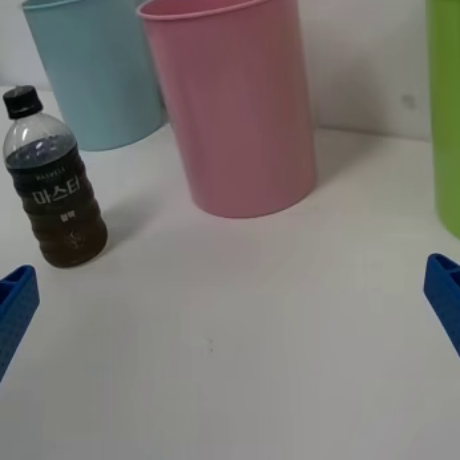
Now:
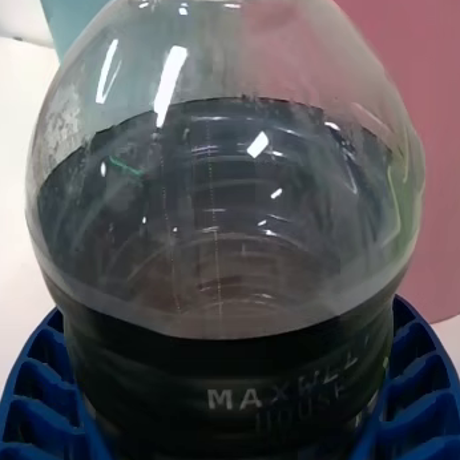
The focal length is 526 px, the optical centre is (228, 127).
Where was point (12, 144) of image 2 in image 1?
hidden
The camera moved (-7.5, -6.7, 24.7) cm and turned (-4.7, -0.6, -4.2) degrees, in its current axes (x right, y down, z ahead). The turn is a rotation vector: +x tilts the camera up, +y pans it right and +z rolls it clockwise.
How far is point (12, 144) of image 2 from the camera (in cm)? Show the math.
In image 1: hidden, so can't triangulate
Depth by eye ≈ 57.1 cm
